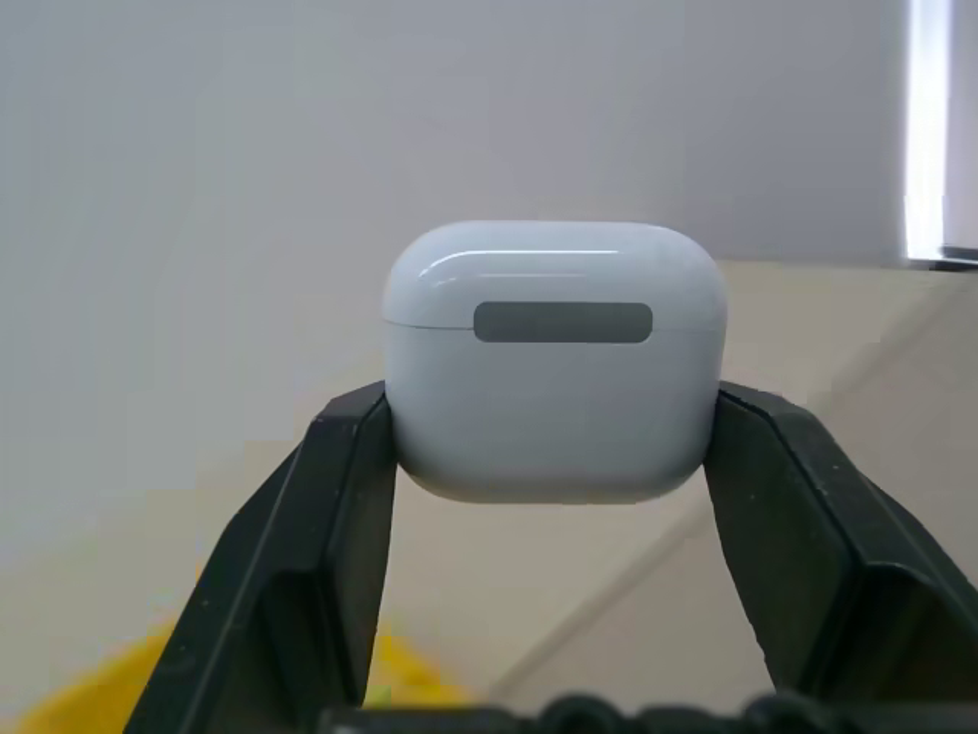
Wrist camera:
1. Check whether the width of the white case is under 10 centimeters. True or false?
true
